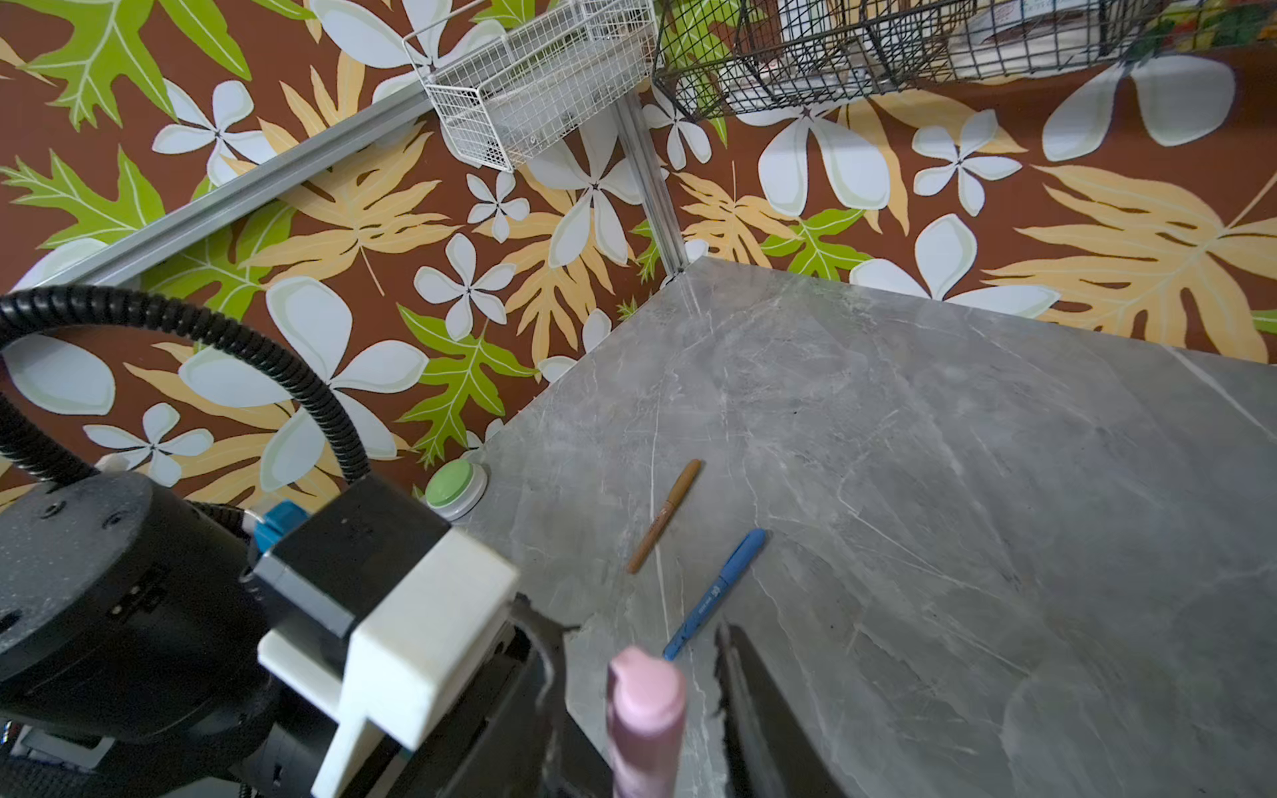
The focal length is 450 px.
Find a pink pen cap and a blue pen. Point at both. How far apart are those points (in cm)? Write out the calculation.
Pink pen cap: pixel (645, 683), depth: about 7.4 cm
Blue pen: pixel (755, 538), depth: about 42.4 cm
Gap in the image plane: about 13.7 cm
Depth gap = 42.4 - 7.4 = 35.0 cm
Total distance = sqrt(gap in the image plane^2 + depth gap^2) = sqrt(13.7^2 + 35.0^2) = 37.6 cm
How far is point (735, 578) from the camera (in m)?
0.41
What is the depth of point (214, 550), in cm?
14.6
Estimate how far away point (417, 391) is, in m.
0.69
